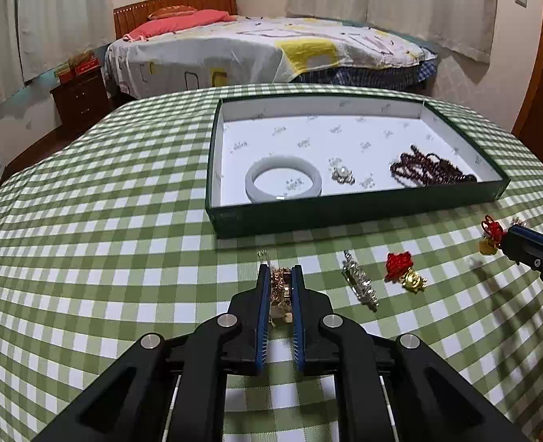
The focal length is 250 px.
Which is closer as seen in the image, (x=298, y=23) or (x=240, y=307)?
(x=240, y=307)

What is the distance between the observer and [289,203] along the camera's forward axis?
0.547 ft

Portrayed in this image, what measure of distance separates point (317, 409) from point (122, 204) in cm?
24.2

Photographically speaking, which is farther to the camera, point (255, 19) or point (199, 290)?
point (255, 19)

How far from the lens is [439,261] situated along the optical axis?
168mm

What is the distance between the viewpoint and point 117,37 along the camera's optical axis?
141.4cm

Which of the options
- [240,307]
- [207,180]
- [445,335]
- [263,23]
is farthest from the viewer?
[263,23]

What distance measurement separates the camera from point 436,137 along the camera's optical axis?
0.304 m

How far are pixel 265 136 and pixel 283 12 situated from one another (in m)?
2.369

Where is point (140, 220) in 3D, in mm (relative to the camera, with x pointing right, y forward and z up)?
(-120, 205, 0)

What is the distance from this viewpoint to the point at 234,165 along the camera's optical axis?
253 millimetres

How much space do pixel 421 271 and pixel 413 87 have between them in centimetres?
155.6

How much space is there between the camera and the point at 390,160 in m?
0.259

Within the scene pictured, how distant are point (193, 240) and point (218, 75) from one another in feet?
2.109

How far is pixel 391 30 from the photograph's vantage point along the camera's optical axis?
1199 mm

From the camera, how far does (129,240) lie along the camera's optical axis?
190mm

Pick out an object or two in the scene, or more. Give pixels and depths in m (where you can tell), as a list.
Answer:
- green tray [321,220]: 0.189 m
- bangle [283,176]
- bench [80,234]: 0.193 m

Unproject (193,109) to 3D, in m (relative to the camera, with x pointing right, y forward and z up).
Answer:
(-0.147, 0.409, 0.204)
